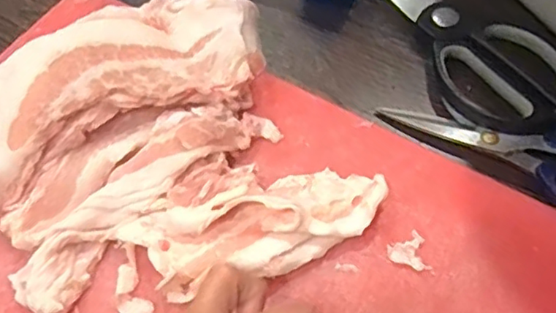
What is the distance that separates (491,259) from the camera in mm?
318

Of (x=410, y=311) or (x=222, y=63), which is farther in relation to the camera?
(x=222, y=63)

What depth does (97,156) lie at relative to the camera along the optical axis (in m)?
0.34

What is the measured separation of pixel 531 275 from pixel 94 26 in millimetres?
288

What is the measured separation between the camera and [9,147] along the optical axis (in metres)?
0.33

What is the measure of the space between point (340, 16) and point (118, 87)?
0.18 m

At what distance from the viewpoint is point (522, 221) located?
12.90 inches

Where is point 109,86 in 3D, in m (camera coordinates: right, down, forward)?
(-0.098, -0.040, 0.341)

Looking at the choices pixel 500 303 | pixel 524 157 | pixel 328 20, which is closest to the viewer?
pixel 500 303

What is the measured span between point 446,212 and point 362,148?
0.209 feet

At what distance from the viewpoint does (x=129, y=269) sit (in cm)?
32.1

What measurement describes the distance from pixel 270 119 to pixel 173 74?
0.07 m

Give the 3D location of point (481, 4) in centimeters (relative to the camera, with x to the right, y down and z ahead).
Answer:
(14.5, -10.8, 41.8)

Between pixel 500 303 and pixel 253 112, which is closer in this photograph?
pixel 500 303

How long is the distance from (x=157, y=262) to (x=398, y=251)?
131mm

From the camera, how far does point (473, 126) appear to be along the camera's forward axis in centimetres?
36.9

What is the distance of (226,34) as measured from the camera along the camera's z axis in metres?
0.36

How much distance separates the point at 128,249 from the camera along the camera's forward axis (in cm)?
32.9

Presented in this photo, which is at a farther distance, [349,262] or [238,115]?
[238,115]

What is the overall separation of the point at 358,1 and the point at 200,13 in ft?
0.43

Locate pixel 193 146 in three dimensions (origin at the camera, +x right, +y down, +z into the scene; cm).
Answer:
(-4.8, -0.5, 33.3)

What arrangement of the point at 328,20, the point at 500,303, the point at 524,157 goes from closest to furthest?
the point at 500,303 → the point at 524,157 → the point at 328,20

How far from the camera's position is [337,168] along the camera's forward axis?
355 mm
